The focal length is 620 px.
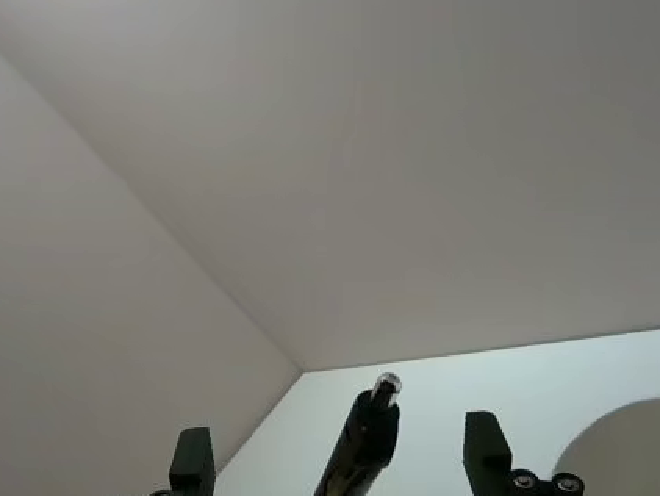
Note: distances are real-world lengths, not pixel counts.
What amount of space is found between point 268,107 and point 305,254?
0.21m

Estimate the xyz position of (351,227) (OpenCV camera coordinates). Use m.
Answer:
(0.023, -0.022, 0.672)

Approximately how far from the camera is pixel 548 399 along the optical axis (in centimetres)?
53.1

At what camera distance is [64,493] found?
785 mm

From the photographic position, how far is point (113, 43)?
71.1cm

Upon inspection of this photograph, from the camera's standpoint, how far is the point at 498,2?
403mm

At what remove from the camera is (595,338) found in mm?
549

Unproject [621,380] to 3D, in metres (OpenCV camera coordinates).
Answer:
(0.231, 0.105, 0.486)

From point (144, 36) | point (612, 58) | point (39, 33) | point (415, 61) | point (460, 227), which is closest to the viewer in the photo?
point (612, 58)

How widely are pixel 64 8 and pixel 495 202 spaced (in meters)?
0.55

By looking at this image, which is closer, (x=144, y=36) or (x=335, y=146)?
(x=335, y=146)

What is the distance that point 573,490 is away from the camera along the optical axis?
145 mm

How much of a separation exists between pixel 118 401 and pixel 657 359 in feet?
2.19

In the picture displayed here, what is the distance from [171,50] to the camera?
25.53 inches

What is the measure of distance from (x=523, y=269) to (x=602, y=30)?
0.779 feet

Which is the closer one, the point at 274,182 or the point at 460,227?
the point at 460,227

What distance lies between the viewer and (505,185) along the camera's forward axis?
50.3 centimetres

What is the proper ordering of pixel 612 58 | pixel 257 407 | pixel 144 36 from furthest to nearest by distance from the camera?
pixel 257 407 → pixel 144 36 → pixel 612 58

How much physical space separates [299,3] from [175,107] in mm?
270

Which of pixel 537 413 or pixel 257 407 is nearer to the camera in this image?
pixel 537 413

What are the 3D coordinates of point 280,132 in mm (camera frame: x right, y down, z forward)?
(-51, -119, 635)

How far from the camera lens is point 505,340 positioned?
2.085 ft

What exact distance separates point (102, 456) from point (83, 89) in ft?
1.63
